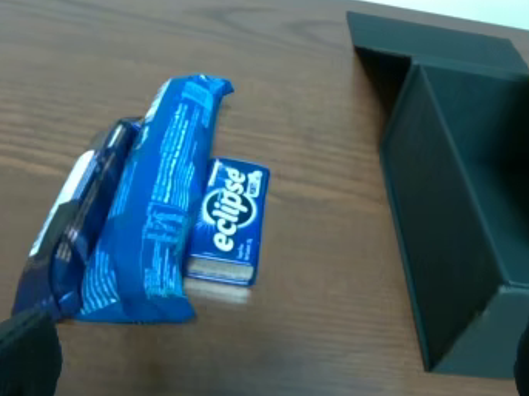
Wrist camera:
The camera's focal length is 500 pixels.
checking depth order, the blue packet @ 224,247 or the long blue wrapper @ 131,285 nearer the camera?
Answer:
the long blue wrapper
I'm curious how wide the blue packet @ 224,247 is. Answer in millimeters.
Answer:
36 millimeters
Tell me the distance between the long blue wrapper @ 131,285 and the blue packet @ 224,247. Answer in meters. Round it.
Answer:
0.05 meters
